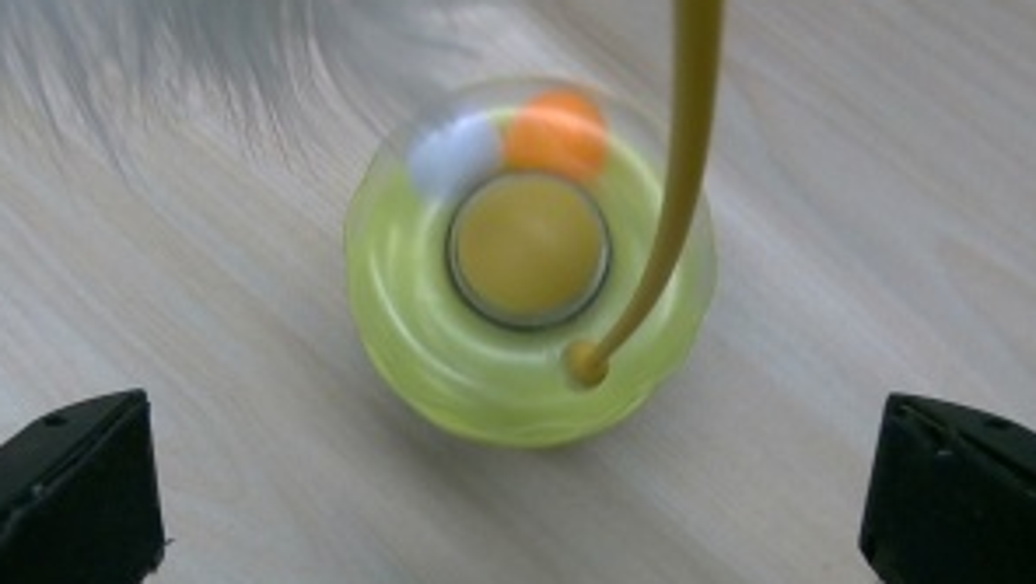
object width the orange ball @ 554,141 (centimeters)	2.3
